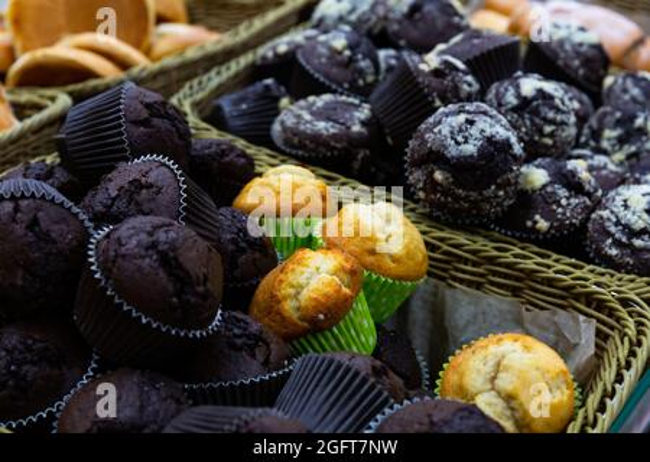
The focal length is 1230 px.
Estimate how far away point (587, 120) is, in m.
0.95
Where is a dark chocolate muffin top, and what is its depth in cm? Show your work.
Location: (130, 406)
Edge pixels: (59, 417), (184, 394)
Apparent size = sqrt((184 - 59)**2 + (417 - 394)**2) = 127 px
Real size ~ 6.2 cm
Depth = focal length * real size / apparent size = 1230 * 6.2 / 127 = 60.0 cm
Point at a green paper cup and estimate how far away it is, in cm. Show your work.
Location: (344, 334)
Edge pixels: (295, 352), (373, 322)
Apparent size = sqrt((373 - 295)**2 + (352 - 322)**2) = 84 px
Real size ~ 4.8 cm
Depth = focal length * real size / apparent size = 1230 * 4.8 / 84 = 70.3 cm
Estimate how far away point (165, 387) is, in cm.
61.4
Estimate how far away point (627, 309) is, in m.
0.74
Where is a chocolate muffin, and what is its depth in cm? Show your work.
Location: (233, 420)
Edge pixels: (172, 420), (305, 428)
Apparent size = sqrt((305 - 172)**2 + (428 - 420)**2) = 133 px
Real size ~ 6.2 cm
Depth = focal length * real size / apparent size = 1230 * 6.2 / 133 = 57.3 cm
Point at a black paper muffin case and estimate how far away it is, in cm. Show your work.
Location: (127, 322)
Edge pixels: (80, 288), (178, 357)
Apparent size = sqrt((178 - 80)**2 + (357 - 288)**2) = 120 px
Real size ~ 6.1 cm
Depth = focal length * real size / apparent size = 1230 * 6.1 / 120 = 62.5 cm
